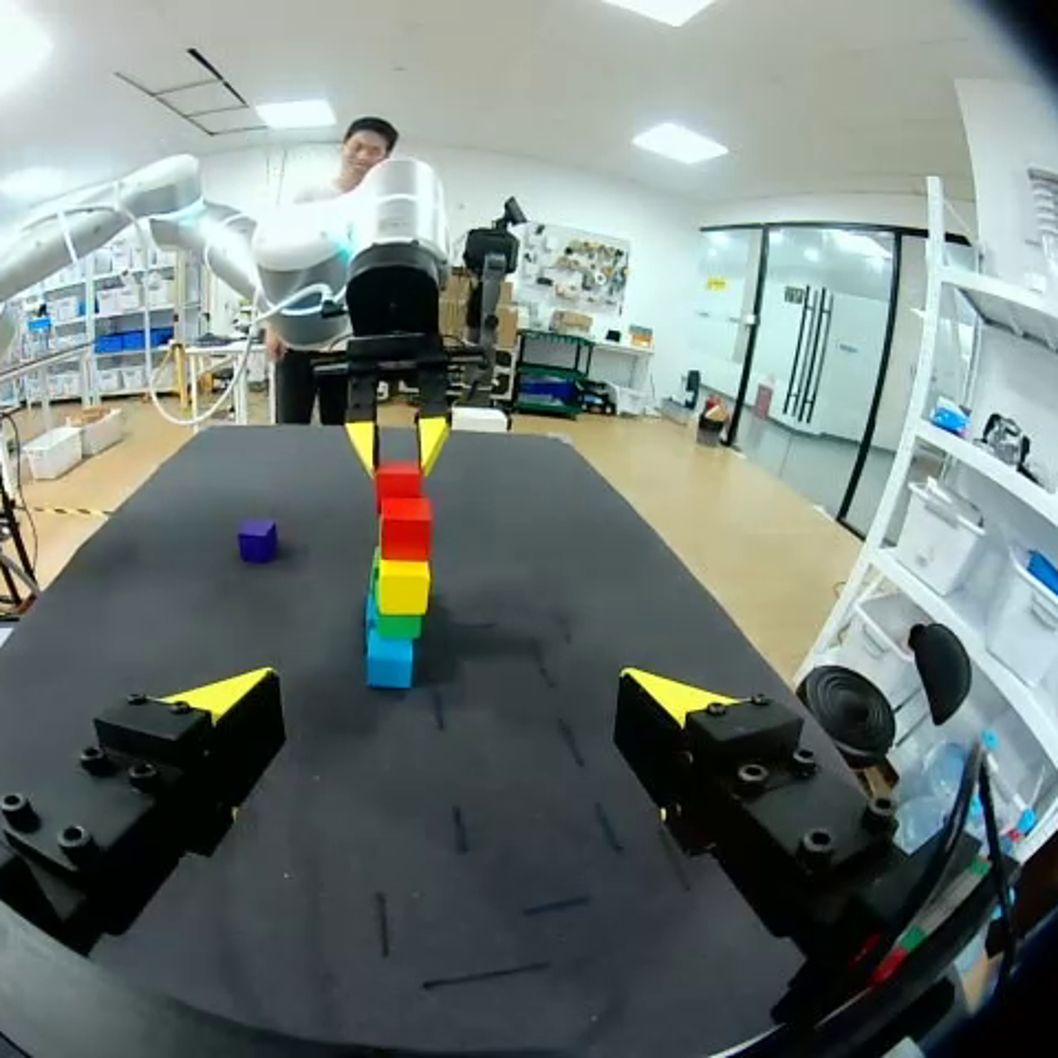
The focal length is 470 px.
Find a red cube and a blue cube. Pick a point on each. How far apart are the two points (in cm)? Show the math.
Red cube: at (404, 523), depth ≈ 27.7 cm
Blue cube: at (391, 655), depth ≈ 29.4 cm
Gap across the image ≈ 8.8 cm
Depth gap = 29.4 - 27.7 = 1.7 cm
Total distance = √(gap across the image² + depth gap²) = √(8.8² + 1.7²) = 9.0 cm
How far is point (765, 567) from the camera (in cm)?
200.3
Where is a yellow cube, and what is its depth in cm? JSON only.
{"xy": [404, 583], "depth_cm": 28.0}
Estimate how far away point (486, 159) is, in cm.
354.8
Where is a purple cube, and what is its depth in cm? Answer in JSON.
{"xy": [258, 534], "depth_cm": 40.7}
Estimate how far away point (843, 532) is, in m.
2.513
